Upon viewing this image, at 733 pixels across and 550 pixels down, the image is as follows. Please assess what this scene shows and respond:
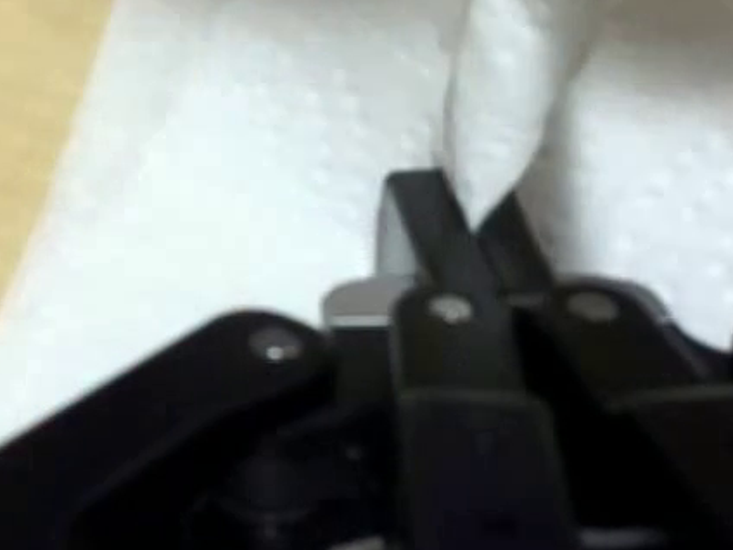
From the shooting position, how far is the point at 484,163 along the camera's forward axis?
17.1cm

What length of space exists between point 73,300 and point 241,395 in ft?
0.26

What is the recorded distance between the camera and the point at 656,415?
0.352 ft

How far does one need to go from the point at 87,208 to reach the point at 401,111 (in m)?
0.05

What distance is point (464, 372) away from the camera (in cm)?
12.1

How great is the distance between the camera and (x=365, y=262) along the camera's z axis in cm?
18.0

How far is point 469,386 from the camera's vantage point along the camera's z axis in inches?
4.63

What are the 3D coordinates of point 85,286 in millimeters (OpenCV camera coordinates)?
(-42, 2, 186)

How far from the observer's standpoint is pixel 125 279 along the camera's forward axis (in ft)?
0.61

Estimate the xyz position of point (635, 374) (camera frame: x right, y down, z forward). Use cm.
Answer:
(2.4, 0.9, 12.2)

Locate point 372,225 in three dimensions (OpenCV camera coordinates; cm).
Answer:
(0.1, -0.7, 18.0)

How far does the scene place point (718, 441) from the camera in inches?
4.10

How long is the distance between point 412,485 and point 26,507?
30 millimetres

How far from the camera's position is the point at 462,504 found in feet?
0.31

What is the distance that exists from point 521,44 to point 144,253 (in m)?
0.06

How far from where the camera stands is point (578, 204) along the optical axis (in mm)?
177

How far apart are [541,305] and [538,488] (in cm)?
4.0

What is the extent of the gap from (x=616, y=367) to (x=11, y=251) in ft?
0.34
